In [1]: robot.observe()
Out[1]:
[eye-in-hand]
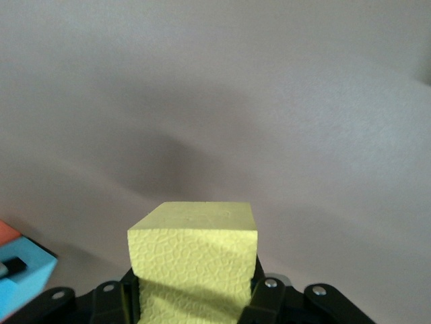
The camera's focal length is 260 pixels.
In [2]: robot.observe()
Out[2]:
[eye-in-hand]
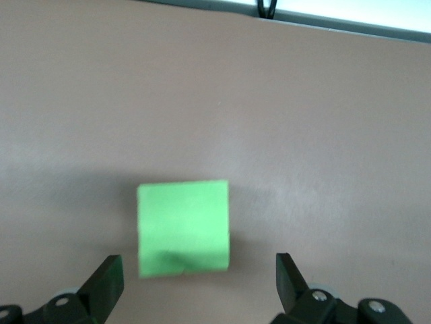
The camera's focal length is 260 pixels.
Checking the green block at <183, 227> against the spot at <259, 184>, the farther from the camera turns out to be the spot at <259, 184>.
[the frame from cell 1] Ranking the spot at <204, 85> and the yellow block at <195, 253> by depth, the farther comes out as the spot at <204, 85>.
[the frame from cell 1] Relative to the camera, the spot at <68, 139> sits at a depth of 324mm.
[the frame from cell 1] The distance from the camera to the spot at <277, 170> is 295mm.
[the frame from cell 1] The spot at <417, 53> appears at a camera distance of 251mm.
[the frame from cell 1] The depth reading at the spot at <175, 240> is 121mm.
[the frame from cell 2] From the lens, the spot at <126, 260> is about 226mm away.
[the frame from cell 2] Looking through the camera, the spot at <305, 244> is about 232mm away.
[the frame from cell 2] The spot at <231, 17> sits 258mm from the camera.
